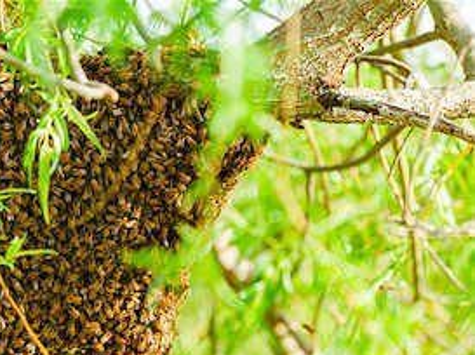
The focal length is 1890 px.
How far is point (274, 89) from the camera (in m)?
1.813
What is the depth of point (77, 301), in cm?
191.5
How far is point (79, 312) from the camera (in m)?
1.922
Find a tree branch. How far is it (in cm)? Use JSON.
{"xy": [33, 70], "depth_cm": 145.4}
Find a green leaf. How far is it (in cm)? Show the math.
Position in the image: (46, 178)
Edge pixels: (46, 145), (46, 221)
Span in pixels = 221 - 145 = 76 px
Physical span ~ 6.4 cm
Distance = focal length * physical span / span in pixels = 1890 * 6.4 / 76 = 159.2 cm
